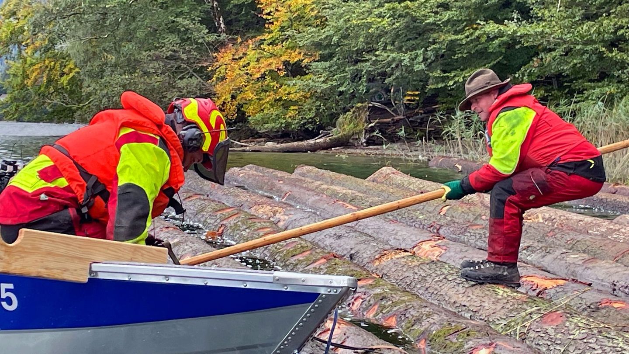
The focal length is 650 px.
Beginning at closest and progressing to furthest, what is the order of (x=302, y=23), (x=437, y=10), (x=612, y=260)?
(x=612, y=260)
(x=437, y=10)
(x=302, y=23)

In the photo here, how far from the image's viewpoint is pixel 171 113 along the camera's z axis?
144 inches

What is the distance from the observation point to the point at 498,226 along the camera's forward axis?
484 centimetres

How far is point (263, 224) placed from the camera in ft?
24.0

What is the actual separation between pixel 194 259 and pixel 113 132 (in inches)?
50.7

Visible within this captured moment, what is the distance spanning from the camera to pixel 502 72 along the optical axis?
20422mm

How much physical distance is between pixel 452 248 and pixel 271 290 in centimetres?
347

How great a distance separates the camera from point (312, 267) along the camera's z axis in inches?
225

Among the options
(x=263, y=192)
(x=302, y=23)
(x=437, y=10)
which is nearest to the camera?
(x=263, y=192)

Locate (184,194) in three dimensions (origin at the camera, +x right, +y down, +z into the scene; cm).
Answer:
(-201, 27, 1003)

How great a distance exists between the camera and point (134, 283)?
2867 mm

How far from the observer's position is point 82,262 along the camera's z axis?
284cm

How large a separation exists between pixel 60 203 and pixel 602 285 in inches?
158

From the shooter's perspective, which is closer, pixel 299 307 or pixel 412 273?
pixel 299 307

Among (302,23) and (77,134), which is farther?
(302,23)

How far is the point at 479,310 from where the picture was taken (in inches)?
179

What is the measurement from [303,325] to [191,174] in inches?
363

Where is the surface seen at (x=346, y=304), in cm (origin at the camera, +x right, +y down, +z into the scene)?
(25, 101, 513)

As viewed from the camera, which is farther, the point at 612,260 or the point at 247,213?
the point at 247,213

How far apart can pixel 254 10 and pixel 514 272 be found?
2435 centimetres

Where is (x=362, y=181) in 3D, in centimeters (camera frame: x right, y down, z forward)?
(78, 7, 1048)

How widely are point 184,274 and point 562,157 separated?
3073 mm

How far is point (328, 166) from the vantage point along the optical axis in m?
15.3
